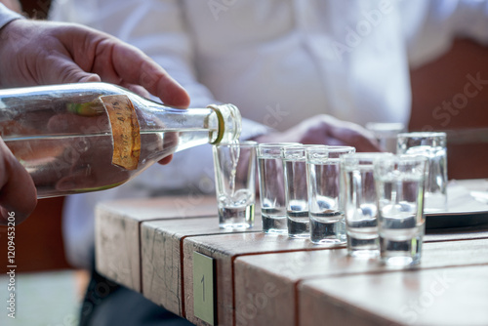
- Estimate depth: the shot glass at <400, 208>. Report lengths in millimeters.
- 639 mm
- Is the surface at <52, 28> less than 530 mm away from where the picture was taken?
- No
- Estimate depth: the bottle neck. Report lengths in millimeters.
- 831 mm
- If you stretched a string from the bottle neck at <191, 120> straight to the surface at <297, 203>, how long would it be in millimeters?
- 148 mm
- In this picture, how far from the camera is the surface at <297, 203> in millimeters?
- 734 mm
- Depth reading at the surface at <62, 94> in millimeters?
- 789 mm
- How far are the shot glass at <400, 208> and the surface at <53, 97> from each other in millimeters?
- 315 mm
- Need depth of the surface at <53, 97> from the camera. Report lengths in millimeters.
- 784 mm
